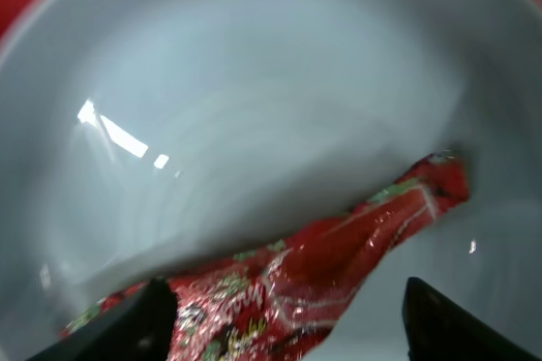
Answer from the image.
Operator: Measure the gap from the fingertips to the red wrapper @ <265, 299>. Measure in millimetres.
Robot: Approx. 12 millimetres
